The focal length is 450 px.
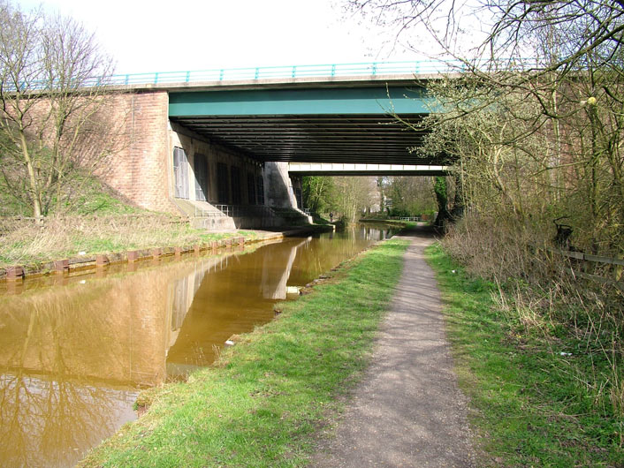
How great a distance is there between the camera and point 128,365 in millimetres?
6277

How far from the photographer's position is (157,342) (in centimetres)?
736

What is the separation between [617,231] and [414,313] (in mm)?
3191

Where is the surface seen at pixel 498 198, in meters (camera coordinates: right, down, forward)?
(4.58, -0.88, 11.05)

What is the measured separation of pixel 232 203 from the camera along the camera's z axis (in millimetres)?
35469

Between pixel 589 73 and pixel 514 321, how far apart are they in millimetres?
3551

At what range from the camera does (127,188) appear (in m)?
25.0

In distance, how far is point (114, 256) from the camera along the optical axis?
50.2ft

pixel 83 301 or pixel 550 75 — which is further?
pixel 83 301

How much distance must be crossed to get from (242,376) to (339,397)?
1.16 metres

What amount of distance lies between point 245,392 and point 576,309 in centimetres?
465

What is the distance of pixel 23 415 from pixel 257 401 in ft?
8.63

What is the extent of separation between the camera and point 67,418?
4695 mm

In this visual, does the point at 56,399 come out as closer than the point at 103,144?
Yes

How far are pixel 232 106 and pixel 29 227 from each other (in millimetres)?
11892

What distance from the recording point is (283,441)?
3490 millimetres

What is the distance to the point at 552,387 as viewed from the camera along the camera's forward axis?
4406 mm

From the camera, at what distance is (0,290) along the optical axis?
10.8 meters

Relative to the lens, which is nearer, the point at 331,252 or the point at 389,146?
the point at 331,252

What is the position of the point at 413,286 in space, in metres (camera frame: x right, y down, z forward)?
(2.35, 1.22, 10.43)

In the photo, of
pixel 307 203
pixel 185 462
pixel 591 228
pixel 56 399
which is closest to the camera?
pixel 185 462

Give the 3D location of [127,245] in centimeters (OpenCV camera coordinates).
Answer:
(-700, 42, 1706)

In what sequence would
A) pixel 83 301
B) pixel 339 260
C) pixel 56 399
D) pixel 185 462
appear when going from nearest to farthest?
pixel 185 462 < pixel 56 399 < pixel 83 301 < pixel 339 260
